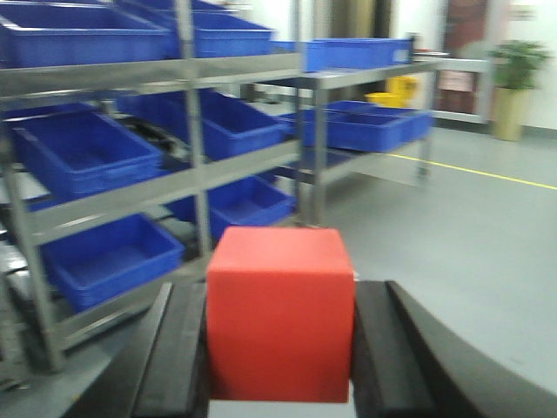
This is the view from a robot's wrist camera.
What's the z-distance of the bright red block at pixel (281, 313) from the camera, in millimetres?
93 mm.
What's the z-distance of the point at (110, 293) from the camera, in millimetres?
1609 mm.
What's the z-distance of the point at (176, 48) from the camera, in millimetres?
1600 mm.
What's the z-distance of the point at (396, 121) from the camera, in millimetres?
2826 mm.
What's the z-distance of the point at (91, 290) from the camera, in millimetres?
1531 mm.
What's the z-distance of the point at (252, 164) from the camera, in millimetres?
2007 mm.
